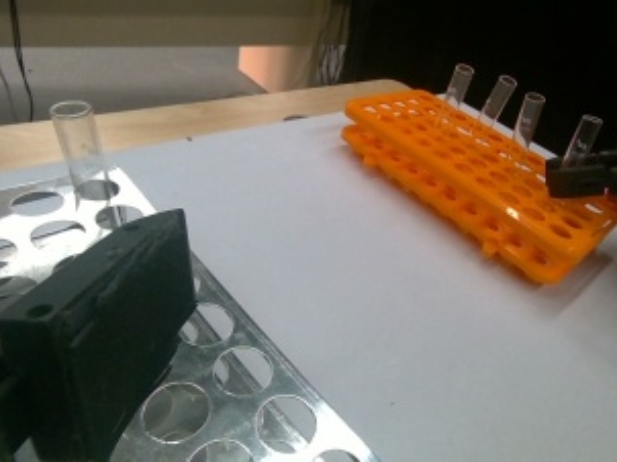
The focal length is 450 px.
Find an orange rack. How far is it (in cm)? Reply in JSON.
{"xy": [454, 162], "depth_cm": 36.9}
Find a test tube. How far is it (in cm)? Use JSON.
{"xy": [579, 150], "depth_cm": 34.3}
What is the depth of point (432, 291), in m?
0.312
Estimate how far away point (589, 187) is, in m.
0.336
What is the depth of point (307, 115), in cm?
53.0
